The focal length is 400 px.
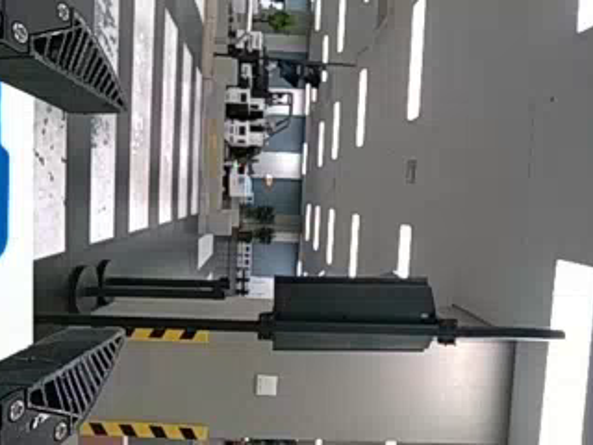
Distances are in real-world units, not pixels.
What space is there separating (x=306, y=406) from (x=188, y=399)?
72.6 cm

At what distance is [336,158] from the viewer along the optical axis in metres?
8.580

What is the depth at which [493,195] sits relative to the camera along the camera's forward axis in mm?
2885

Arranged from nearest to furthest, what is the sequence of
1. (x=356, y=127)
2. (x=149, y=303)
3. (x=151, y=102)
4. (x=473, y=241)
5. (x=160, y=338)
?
(x=160, y=338)
(x=149, y=303)
(x=473, y=241)
(x=151, y=102)
(x=356, y=127)

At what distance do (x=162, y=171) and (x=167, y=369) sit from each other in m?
2.322

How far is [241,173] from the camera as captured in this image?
376.97 inches

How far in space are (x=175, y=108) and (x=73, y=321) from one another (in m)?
3.419

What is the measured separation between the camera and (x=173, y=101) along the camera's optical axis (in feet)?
14.334

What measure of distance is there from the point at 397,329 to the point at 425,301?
0.195 metres

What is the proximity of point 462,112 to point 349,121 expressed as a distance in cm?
455.8

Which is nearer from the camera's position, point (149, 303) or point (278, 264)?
point (149, 303)

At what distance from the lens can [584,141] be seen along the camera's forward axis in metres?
2.077

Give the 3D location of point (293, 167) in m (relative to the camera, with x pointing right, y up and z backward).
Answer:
(-0.106, 1.627, -11.933)

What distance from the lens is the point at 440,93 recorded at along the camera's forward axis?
12.670 ft

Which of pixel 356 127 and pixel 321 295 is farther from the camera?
pixel 356 127

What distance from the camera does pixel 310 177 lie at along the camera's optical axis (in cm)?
1115.7

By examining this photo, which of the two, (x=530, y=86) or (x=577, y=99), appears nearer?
(x=577, y=99)

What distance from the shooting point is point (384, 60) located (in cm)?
579.8

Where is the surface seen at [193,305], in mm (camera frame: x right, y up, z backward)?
(-728, -581, -2785)

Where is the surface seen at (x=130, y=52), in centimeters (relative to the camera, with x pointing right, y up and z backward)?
(-128.9, 132.0, -301.0)

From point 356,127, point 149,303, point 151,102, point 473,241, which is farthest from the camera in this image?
point 356,127

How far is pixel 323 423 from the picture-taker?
2.474 metres

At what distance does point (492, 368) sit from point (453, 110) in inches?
84.71
